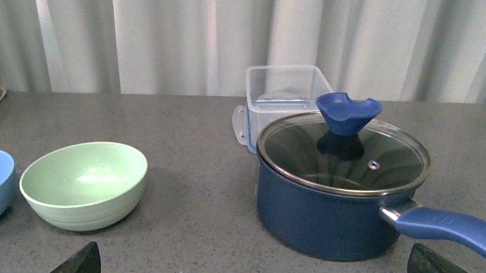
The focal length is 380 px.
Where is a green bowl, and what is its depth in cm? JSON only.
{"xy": [86, 184], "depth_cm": 46.3}
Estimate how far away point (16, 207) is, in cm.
44.4
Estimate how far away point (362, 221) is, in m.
0.330
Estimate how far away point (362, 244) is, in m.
0.349
